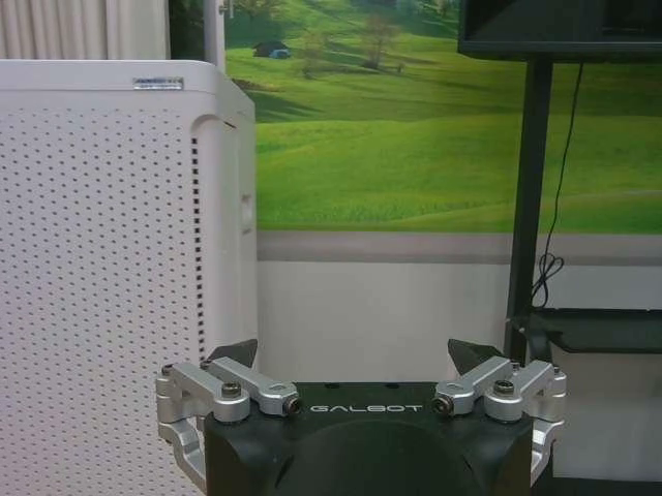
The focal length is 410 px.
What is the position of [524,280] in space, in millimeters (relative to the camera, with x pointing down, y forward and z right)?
(59, 943, 448)

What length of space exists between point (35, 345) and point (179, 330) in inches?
9.04

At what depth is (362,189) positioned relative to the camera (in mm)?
1065

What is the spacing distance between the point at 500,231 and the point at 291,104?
2.078ft

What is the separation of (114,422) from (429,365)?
2.602ft

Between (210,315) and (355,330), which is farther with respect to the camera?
(355,330)

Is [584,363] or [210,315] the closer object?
[210,315]

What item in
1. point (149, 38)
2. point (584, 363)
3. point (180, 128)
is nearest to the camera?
point (180, 128)

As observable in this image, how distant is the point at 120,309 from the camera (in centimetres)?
60.4

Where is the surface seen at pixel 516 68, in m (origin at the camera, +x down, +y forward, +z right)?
(-0.457, 0.988, 0.452)

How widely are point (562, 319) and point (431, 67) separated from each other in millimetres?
690

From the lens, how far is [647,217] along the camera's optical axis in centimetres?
103.8

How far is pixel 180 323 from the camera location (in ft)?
1.981

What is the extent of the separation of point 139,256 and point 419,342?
2.578 ft

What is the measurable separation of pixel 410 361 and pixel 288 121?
726 millimetres

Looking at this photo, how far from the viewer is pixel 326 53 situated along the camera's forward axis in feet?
3.324

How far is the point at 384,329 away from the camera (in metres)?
1.126

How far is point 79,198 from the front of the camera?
0.579 metres

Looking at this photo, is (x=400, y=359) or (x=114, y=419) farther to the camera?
(x=400, y=359)

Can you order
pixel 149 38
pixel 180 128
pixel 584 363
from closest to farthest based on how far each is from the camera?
pixel 180 128 < pixel 149 38 < pixel 584 363

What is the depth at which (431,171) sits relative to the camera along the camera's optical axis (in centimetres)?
104.8

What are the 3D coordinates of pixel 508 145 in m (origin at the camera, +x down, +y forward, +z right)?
(-0.279, 1.026, 0.447)

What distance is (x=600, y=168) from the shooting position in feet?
3.359
